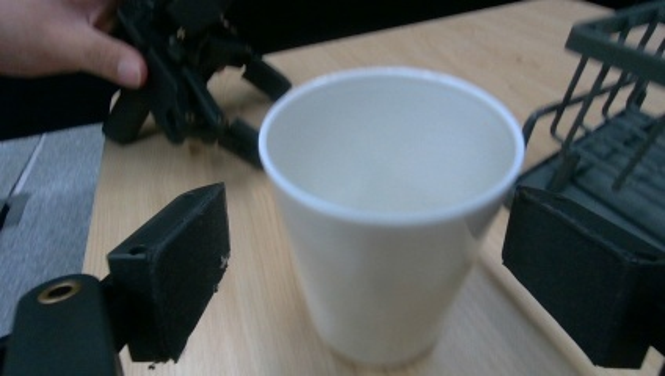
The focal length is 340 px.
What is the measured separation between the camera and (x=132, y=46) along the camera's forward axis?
0.201 metres

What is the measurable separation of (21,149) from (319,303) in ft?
5.715

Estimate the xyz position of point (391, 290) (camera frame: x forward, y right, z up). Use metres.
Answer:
(0.096, 0.017, -0.029)

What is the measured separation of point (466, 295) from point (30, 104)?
4.361 feet

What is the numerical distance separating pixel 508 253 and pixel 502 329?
84 millimetres

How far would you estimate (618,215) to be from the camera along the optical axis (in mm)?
171

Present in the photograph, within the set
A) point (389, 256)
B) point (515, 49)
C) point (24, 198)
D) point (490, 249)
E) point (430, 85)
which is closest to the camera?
point (389, 256)

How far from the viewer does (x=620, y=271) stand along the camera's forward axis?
61 mm

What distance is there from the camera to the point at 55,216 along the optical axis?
3.517ft

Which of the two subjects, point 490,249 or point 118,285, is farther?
point 490,249

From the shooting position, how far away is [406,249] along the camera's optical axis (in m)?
0.080

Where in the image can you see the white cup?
[392,212]

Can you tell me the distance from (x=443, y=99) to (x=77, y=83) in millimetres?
1264

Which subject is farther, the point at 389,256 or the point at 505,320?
the point at 505,320

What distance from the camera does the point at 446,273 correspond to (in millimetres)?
94

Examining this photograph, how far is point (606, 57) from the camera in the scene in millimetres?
131

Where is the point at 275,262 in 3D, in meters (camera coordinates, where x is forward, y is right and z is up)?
(0.187, -0.031, -0.041)

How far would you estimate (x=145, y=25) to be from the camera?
0.658 feet
